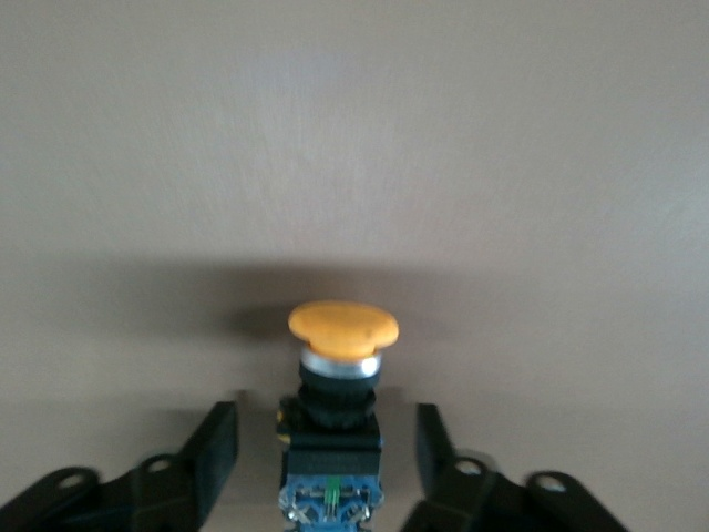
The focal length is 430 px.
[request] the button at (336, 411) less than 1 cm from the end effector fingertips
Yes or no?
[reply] no
